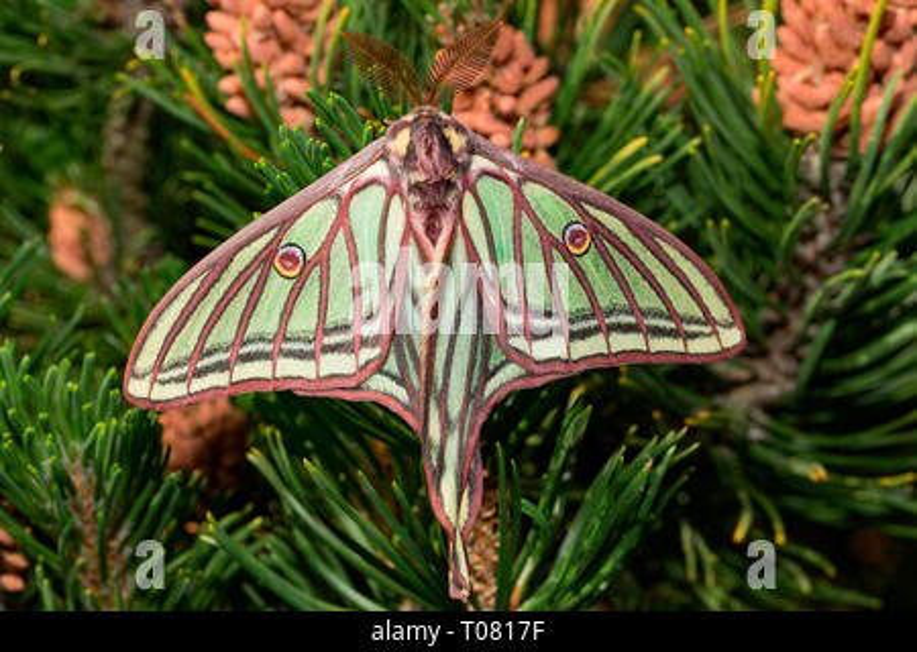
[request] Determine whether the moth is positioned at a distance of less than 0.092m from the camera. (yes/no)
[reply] no
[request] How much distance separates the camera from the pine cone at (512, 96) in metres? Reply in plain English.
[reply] 0.190m or so.
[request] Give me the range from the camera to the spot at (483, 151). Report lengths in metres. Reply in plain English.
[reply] Its depth is about 0.179m.
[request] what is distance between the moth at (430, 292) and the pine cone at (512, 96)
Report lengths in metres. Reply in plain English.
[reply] ~0.033m
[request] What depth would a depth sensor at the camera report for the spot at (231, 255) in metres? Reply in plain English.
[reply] 0.177m from the camera.
